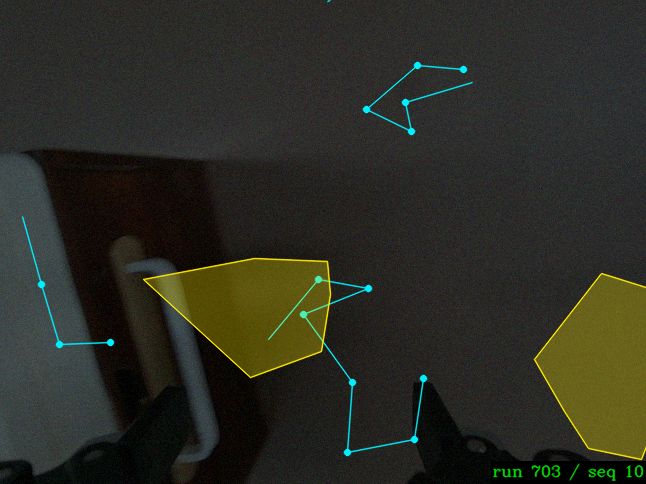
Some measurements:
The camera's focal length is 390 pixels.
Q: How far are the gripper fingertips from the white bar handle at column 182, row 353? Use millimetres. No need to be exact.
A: 173
